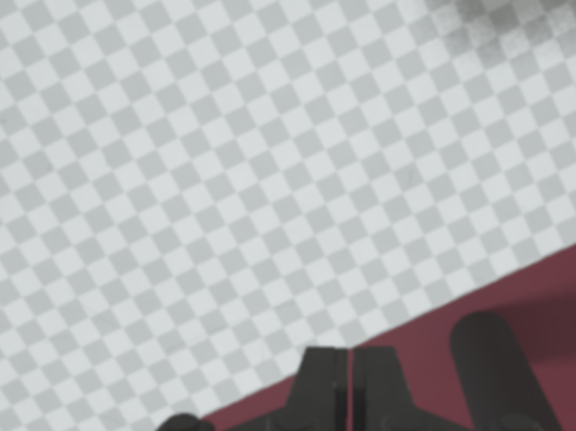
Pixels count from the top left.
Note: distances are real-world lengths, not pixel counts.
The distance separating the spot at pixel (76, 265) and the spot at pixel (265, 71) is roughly 5.1 inches.
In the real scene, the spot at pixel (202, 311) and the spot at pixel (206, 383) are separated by 1.5 inches, point to point.
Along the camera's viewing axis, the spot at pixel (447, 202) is 14.4 inches out.
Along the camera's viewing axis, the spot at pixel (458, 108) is 13.9 inches out.
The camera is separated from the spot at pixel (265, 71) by 14.0 inches.
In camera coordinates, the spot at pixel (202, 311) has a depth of 15.3 inches.
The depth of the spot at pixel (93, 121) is 14.4 inches.
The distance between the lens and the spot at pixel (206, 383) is 15.7 inches.
